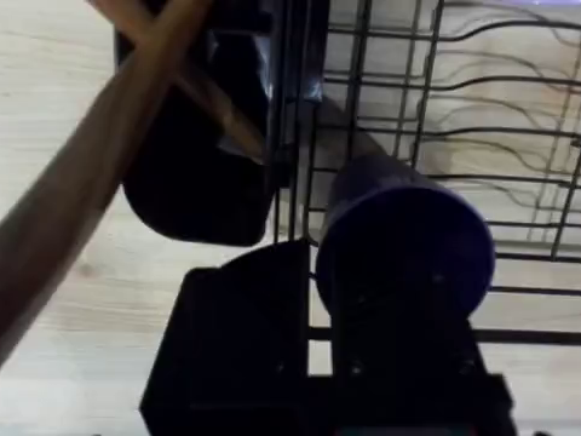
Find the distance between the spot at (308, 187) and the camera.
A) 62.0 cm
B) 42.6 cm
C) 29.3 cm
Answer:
C
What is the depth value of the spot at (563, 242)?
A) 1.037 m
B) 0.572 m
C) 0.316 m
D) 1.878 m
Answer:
C
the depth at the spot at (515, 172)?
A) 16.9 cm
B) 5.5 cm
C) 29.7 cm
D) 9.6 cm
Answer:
C
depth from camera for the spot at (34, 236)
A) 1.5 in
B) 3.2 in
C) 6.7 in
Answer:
B
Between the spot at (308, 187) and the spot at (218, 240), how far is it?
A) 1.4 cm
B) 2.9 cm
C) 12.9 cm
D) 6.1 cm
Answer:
C
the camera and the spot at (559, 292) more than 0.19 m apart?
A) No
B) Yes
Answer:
B
